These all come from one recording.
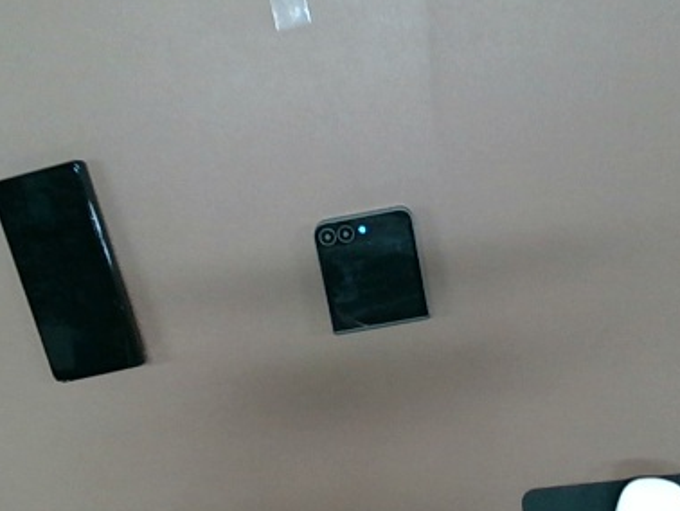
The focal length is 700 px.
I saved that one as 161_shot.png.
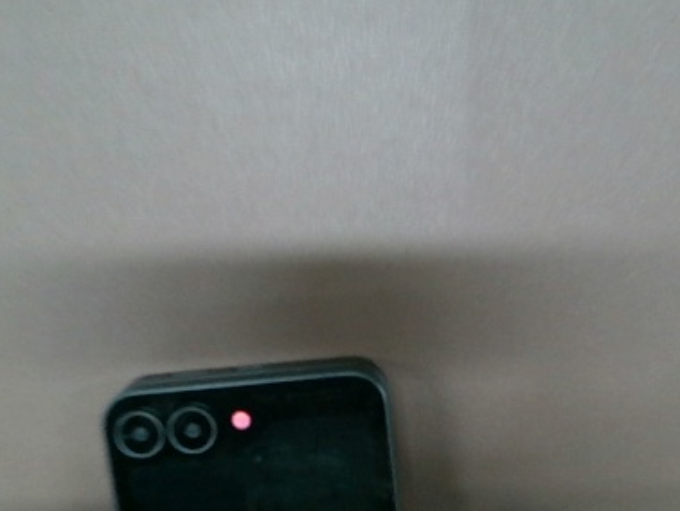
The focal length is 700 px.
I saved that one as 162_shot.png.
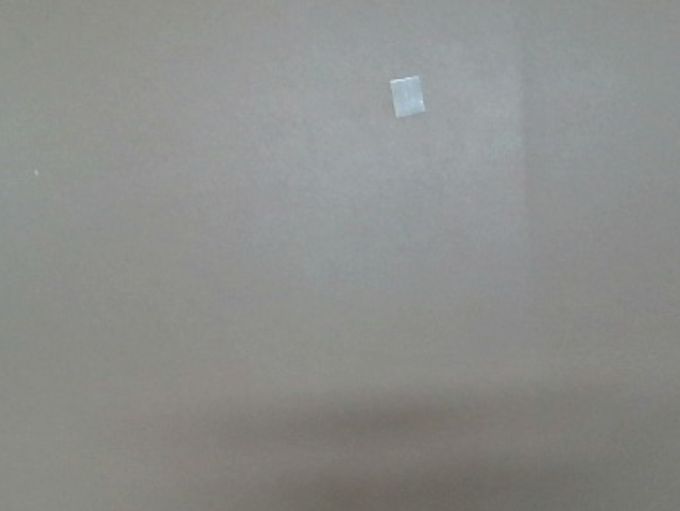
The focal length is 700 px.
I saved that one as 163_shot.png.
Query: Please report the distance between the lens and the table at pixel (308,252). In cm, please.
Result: 58.3
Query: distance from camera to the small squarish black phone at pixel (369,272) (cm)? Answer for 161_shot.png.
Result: 50.4
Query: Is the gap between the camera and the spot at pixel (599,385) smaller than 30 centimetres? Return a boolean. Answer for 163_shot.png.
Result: false
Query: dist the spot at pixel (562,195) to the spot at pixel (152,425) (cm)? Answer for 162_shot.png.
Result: 11.5
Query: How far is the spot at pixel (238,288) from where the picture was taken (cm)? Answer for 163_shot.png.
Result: 58.9
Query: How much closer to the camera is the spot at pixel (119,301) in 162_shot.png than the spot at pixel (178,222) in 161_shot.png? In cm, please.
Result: 32.9
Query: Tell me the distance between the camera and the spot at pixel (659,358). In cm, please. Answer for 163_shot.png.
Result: 55.8
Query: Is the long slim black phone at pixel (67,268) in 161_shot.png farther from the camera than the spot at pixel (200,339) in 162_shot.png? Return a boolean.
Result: true
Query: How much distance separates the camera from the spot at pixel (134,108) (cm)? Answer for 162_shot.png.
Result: 17.5
